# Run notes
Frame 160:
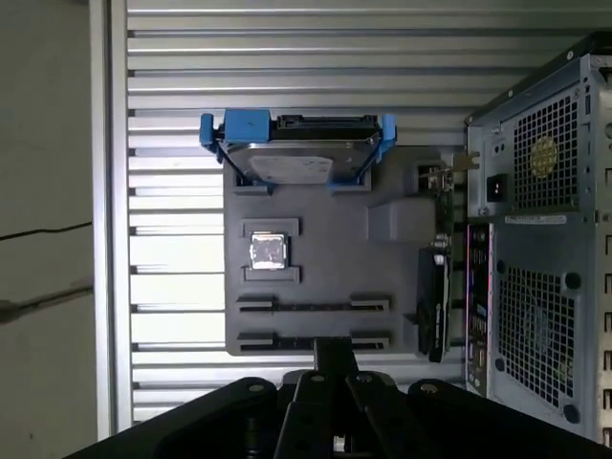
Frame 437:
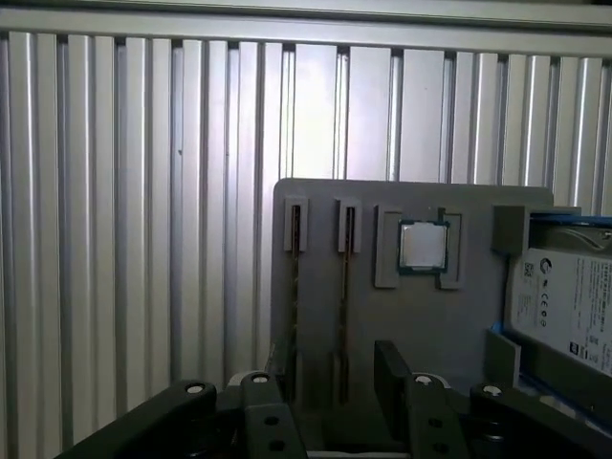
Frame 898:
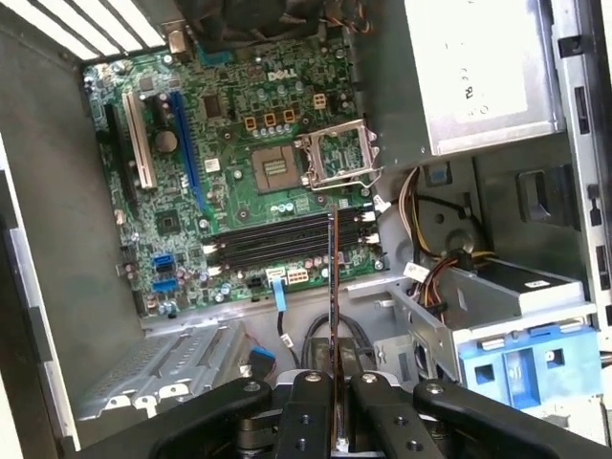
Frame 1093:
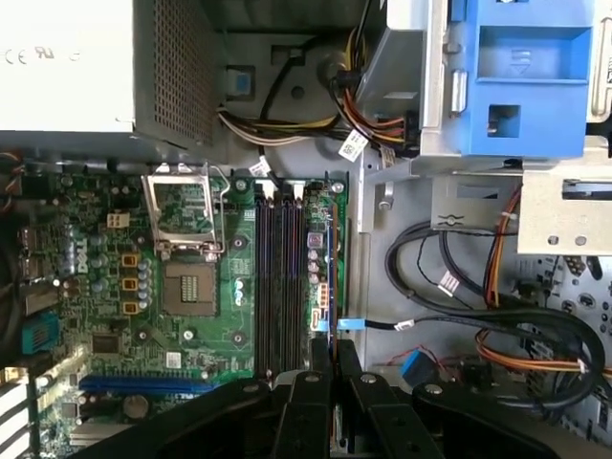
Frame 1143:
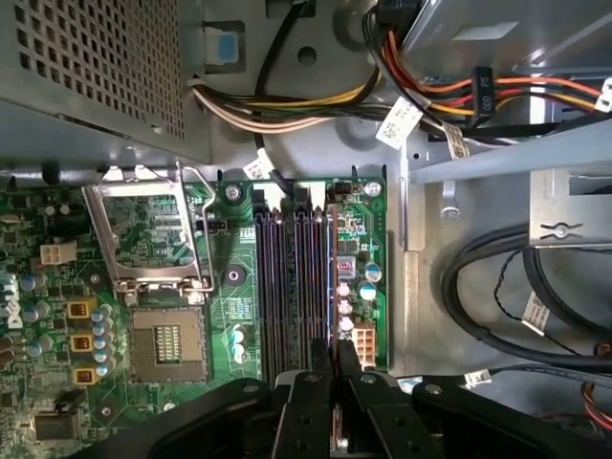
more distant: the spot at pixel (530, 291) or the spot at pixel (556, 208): spot at pixel (530, 291)
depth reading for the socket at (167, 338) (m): 0.203
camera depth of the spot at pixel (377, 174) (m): 0.204
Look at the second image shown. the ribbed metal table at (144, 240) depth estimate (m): 0.274
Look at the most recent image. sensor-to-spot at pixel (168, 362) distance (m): 0.204
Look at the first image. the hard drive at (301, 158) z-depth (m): 0.258
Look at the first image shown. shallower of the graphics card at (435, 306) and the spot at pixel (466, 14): graphics card at (435, 306)
